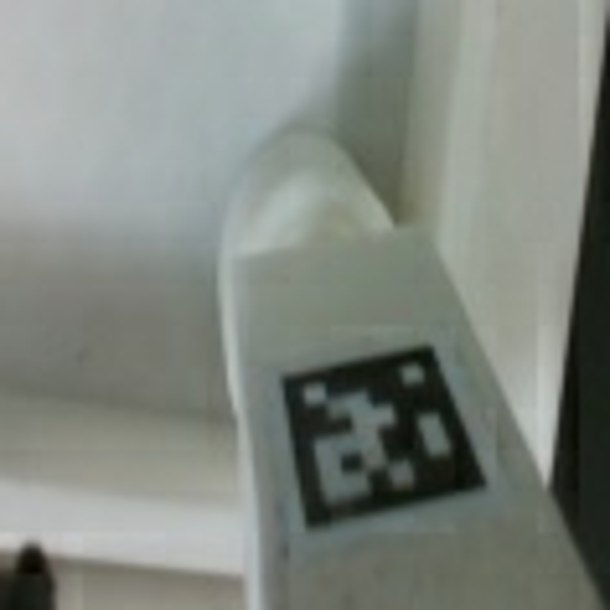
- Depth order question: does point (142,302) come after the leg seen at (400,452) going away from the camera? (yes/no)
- Yes
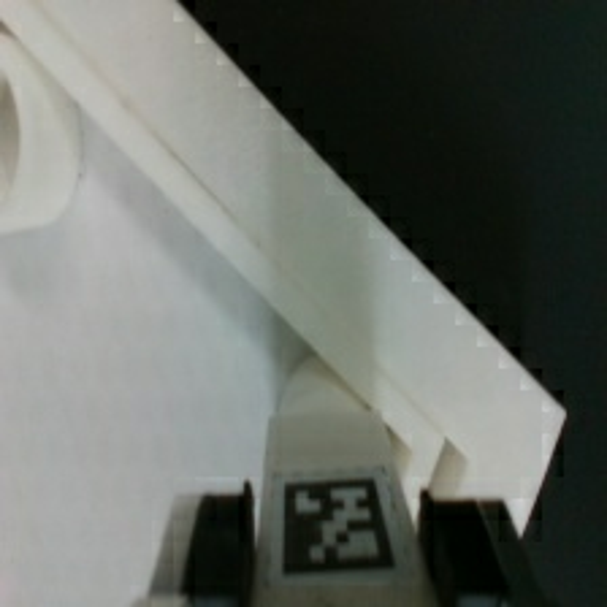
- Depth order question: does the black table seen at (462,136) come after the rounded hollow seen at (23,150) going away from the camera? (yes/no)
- Yes
